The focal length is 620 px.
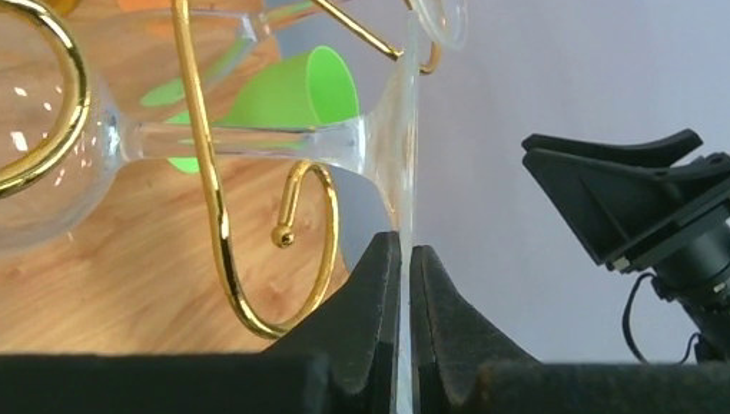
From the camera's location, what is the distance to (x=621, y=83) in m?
0.672

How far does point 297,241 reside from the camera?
2.414 feet

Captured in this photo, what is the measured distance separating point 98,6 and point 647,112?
22.25 inches

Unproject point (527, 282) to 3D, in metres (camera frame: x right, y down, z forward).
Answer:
(0.213, 0.099, 0.802)

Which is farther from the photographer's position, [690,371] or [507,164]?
[507,164]

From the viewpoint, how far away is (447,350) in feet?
0.268

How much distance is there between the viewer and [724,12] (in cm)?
60.6

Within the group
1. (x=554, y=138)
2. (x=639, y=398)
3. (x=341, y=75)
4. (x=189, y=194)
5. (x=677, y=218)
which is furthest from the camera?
(x=189, y=194)

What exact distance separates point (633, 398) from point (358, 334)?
0.194 feet

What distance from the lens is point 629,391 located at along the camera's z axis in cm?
3.3

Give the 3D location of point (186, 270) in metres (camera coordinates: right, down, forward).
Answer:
(-0.160, 0.056, 0.574)

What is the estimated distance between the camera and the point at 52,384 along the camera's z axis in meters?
0.035

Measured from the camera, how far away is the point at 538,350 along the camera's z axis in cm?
82.9

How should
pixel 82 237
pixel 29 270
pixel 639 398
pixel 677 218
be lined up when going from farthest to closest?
pixel 82 237
pixel 29 270
pixel 677 218
pixel 639 398

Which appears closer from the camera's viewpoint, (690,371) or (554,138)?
(690,371)

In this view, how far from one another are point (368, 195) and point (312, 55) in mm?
359

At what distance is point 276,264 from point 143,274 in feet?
0.616

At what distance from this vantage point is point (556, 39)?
26.97 inches

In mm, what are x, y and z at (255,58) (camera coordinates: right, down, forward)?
(-125, -172, 713)

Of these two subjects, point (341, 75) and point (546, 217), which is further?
point (546, 217)

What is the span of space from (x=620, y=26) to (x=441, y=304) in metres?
0.650

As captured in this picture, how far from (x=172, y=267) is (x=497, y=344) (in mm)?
509

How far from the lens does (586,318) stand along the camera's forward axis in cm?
78.6
